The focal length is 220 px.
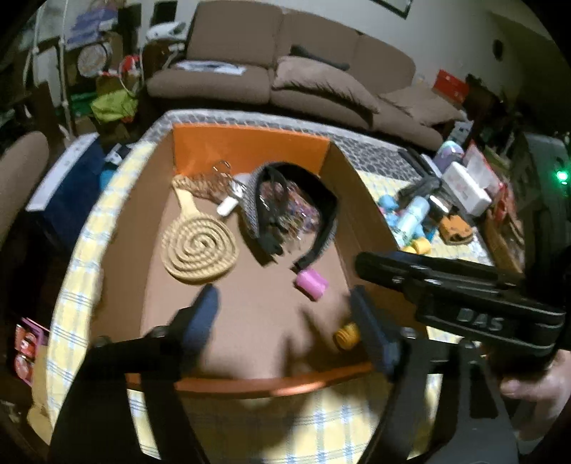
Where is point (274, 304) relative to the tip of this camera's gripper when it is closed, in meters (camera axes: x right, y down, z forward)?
(-0.009, 0.043, 0.092)

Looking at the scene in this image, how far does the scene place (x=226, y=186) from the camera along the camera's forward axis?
289mm

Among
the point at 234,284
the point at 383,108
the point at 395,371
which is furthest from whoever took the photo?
the point at 383,108

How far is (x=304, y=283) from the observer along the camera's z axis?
0.23 meters

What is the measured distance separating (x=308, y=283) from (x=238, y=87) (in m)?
0.94

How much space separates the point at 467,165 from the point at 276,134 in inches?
25.10

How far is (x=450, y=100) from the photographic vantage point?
4.605ft

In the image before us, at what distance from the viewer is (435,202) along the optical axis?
334mm

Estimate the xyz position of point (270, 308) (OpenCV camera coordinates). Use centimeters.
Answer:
(-1.4, 8.1, 21.9)

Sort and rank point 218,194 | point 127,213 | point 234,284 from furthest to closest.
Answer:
point 218,194 → point 234,284 → point 127,213

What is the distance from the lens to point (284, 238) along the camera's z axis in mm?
279

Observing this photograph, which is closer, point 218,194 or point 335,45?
point 218,194

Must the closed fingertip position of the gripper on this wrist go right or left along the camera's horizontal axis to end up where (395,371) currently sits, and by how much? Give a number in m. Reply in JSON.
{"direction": "right", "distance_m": 0.042}

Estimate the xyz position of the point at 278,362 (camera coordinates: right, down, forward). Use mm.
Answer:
(-5, 126, 183)

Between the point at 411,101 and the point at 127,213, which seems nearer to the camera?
the point at 127,213

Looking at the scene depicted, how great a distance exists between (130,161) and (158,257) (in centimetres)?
22.2

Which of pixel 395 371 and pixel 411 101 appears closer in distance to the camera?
pixel 395 371

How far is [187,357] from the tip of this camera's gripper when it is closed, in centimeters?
7.2

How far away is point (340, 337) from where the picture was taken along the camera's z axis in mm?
198

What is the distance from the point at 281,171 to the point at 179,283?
19.8 cm

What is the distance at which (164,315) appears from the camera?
0.18 m

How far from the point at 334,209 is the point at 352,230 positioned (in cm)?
4.2

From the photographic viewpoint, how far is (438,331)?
0.779ft

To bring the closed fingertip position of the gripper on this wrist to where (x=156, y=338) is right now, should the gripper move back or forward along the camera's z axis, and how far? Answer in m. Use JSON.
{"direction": "back", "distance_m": 0.062}

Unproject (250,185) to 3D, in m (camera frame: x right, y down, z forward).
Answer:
(-0.039, -0.052, 0.252)

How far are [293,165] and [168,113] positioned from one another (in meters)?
0.40

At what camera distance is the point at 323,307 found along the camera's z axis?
0.23 metres
